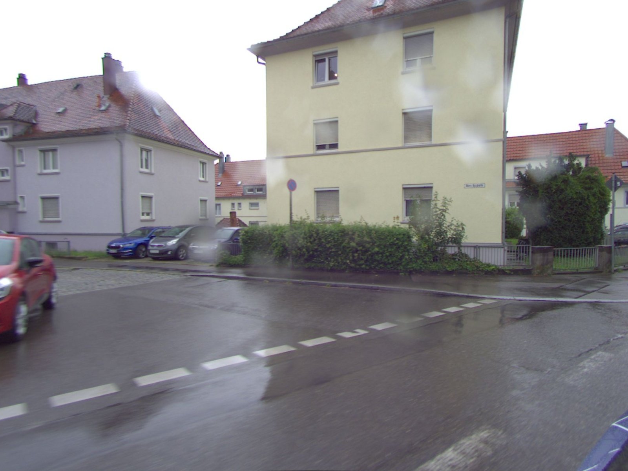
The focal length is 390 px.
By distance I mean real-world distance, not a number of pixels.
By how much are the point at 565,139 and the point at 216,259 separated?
35851 millimetres

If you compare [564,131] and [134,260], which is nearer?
[134,260]

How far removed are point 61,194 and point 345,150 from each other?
17.4 m

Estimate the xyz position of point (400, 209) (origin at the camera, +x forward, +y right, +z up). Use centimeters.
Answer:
(1520, 340, 100)

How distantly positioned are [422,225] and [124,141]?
56.1ft

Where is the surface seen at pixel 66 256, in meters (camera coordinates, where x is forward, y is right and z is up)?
(18.65, -11.90, -0.98)

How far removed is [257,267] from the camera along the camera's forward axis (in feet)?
45.7

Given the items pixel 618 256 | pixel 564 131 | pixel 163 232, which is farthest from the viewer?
pixel 564 131

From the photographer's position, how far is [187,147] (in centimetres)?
2607

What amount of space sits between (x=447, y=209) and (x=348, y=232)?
122 inches

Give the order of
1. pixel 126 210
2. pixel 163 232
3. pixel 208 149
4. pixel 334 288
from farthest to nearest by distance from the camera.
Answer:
pixel 208 149, pixel 126 210, pixel 163 232, pixel 334 288

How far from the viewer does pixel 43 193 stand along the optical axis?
23017mm

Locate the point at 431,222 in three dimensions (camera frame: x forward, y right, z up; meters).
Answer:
(12.45, 3.75, 0.41)

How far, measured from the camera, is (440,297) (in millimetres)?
8727

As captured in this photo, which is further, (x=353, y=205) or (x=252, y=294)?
(x=353, y=205)

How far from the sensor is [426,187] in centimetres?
1488

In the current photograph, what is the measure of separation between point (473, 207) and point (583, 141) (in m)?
29.2

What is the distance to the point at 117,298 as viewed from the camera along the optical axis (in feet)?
28.0

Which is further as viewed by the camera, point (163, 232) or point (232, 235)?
point (163, 232)

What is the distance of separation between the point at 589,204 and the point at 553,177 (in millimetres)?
1795

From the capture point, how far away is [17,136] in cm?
2320

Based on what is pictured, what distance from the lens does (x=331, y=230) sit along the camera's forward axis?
1266cm

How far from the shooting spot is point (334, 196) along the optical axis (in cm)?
1642
